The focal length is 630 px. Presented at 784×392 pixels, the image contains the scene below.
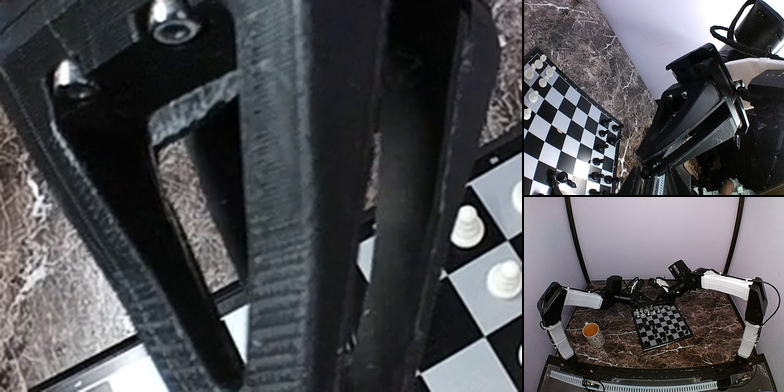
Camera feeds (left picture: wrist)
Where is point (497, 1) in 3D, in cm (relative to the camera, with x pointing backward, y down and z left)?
(-33.1, -11.2, -13.4)

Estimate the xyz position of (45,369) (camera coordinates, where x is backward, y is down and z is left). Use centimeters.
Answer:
(-31.1, 9.0, 11.4)

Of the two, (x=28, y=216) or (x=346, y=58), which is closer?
(x=346, y=58)

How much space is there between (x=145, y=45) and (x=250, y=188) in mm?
26

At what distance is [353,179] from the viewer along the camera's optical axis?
7.4 cm

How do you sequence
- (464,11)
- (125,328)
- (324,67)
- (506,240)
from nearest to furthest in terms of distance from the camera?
(324,67), (464,11), (506,240), (125,328)

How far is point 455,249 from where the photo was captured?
0.880 feet

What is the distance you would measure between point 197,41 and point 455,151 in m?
0.042

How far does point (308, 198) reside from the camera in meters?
0.073

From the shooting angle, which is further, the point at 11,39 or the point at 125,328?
the point at 125,328

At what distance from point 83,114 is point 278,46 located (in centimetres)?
3.9

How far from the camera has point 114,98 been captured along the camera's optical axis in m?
0.096

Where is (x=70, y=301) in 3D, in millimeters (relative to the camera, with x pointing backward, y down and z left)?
(-322, 55, 101)

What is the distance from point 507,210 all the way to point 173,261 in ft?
0.702

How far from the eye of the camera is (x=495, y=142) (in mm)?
282

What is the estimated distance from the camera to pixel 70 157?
93 mm

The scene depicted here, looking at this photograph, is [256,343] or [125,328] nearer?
[256,343]

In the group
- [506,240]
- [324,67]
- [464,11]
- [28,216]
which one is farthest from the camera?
[28,216]

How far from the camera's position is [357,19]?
0.234 feet

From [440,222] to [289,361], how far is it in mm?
33

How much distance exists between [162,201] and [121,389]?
8.17 inches

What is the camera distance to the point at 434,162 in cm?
9.3

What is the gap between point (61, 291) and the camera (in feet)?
1.068
